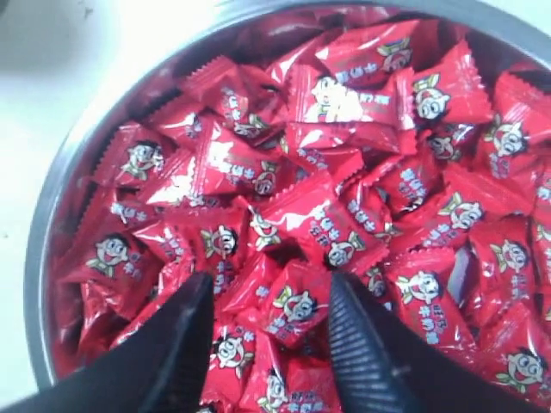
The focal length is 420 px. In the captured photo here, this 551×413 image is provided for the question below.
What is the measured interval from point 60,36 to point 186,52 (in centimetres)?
7.9

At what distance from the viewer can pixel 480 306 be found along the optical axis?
0.16 m

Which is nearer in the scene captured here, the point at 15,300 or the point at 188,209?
the point at 188,209

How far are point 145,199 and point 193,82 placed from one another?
5.1 centimetres

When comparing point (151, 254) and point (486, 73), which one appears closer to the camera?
point (486, 73)

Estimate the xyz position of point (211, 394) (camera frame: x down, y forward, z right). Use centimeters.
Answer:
(8.6, 17.8, -2.6)

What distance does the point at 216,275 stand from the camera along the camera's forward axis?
0.16 m

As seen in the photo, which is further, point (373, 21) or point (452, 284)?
point (452, 284)

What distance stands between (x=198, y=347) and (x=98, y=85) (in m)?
0.14

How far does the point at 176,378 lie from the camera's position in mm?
77

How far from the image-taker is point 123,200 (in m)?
0.17

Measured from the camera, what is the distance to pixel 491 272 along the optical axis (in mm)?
157

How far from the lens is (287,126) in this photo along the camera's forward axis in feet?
0.51

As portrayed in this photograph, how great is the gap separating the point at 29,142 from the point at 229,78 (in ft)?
0.36

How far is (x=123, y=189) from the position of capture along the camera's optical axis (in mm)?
174

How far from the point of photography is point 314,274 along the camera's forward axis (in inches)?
5.91

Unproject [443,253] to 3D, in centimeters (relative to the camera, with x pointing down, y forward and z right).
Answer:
(2.5, 16.5, 6.6)

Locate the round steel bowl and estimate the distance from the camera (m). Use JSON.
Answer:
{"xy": [52, 216], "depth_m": 0.159}
